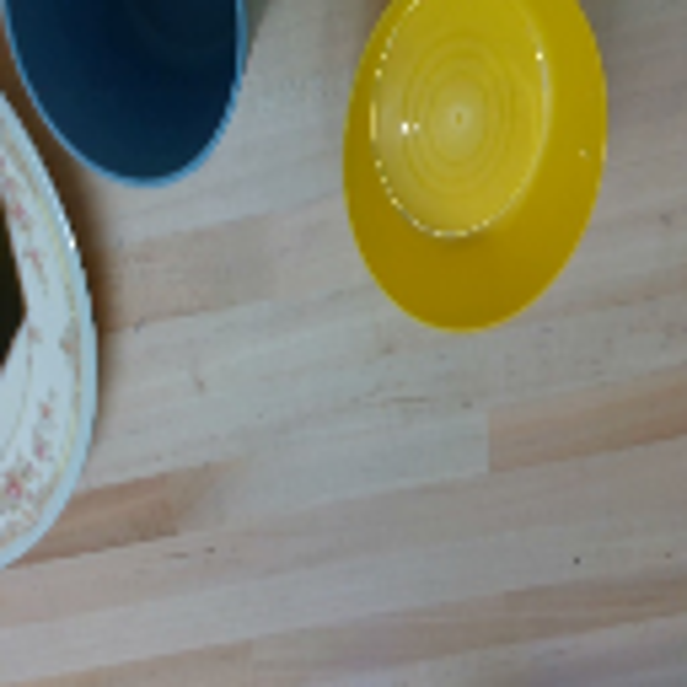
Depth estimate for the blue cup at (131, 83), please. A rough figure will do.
The depth is 306 millimetres.

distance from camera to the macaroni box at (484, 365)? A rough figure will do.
I can't spot any macaroni box.

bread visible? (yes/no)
no

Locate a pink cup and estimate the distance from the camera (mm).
No pink cup in view, so I can't say.

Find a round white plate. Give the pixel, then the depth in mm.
(40, 351), 371 millimetres

